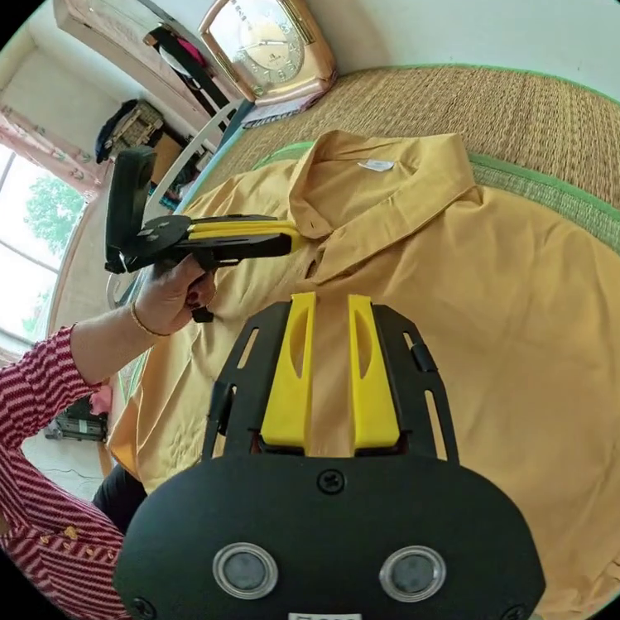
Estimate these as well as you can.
Report the point-to-point distance between the surface at (375,130) and the surface at (371,419). A rough figure will do.
Answer: ~40 cm
the depth at the surface at (371,419)? A rough figure will do.
Answer: ~6 cm
Looking at this photo, is the surface at (355,513) farther from the camera than the surface at (159,194)? Answer yes or no.
Answer: No
How far is the surface at (391,427) located from the surface at (189,309)? A rough figure will do.
Answer: ~24 cm
From this vantage point, how far off is the surface at (309,106)? A rough figure will do.
Answer: ~45 cm
